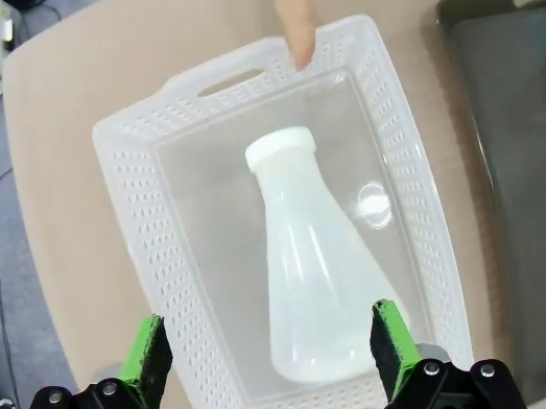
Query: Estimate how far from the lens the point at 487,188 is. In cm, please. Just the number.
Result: 29.1
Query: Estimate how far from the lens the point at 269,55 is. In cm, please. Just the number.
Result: 23.9
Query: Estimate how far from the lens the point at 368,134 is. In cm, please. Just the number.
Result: 30.3
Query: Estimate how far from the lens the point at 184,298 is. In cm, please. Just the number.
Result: 29.5
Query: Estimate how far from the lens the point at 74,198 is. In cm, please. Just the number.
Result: 33.5
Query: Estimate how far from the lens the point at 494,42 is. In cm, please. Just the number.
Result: 28.2
